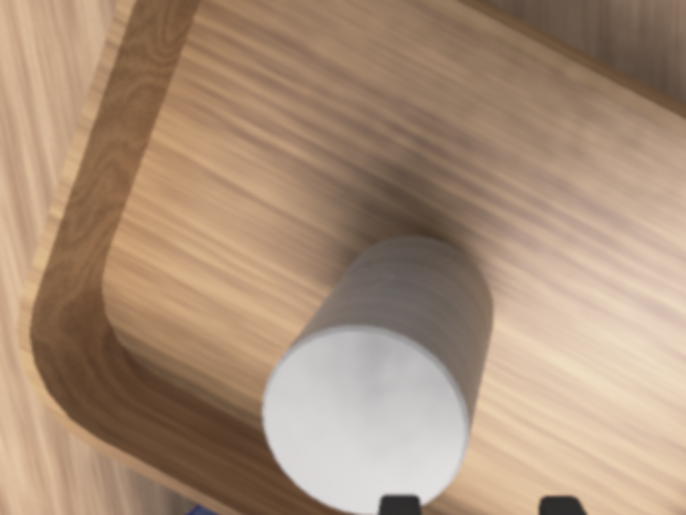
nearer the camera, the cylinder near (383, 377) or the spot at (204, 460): the cylinder near (383, 377)
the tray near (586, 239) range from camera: 21.1cm
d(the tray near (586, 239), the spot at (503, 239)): 1.9cm
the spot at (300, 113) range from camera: 21.9cm
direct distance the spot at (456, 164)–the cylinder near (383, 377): 6.8cm
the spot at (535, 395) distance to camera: 22.5cm
